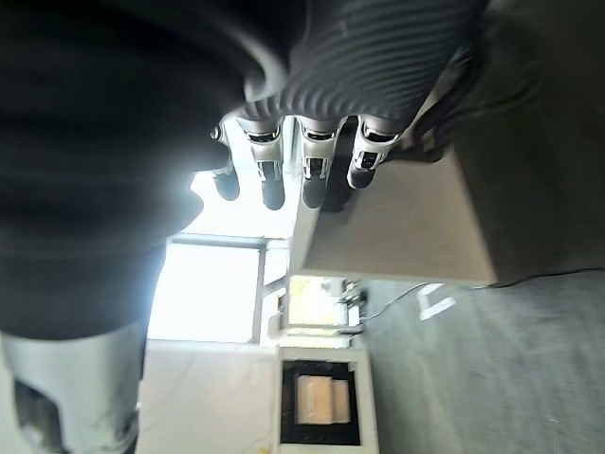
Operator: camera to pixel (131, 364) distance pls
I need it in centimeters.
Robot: The distance from the camera to pixel (131, 364) is 15.6 cm.
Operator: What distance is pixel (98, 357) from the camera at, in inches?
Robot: The camera sees pixel (98, 357) at a depth of 5.5 in.
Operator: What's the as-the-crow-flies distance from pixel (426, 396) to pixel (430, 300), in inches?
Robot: Measured in 3D, the distance from pixel (426, 396) to pixel (430, 300) is 16.4 in.
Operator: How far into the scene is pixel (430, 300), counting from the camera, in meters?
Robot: The camera sees pixel (430, 300) at a depth of 1.309 m.
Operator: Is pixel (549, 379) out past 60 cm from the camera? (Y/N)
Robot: Y
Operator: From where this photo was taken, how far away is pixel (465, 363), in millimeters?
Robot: Pixel (465, 363) has a depth from the camera of 1070 mm.
